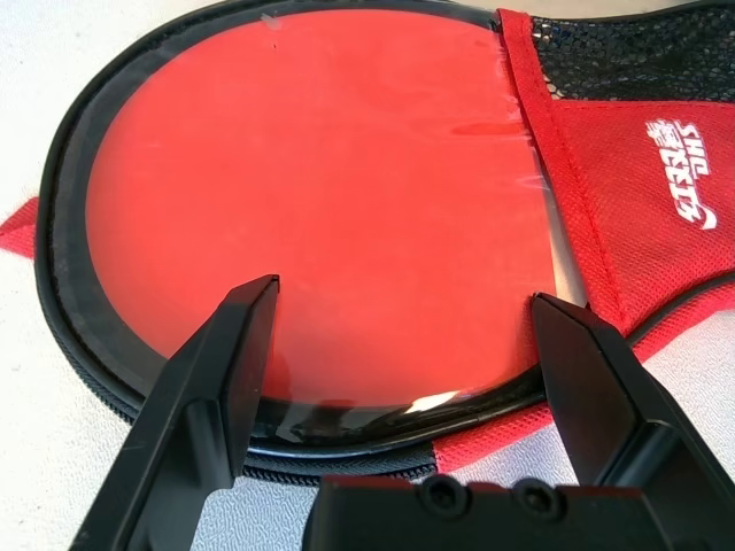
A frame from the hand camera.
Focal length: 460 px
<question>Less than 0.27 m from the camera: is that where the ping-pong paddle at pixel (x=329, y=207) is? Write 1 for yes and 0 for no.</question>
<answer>1</answer>
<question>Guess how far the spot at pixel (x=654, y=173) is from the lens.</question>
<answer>about 0.136 m</answer>
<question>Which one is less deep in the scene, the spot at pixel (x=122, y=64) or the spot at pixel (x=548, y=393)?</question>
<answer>the spot at pixel (x=548, y=393)</answer>
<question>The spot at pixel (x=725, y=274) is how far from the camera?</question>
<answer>about 0.129 m</answer>
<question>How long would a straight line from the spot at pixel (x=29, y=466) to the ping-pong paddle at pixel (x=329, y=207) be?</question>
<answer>about 0.106 m</answer>
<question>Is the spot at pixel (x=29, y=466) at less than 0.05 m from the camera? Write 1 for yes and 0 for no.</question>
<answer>0</answer>
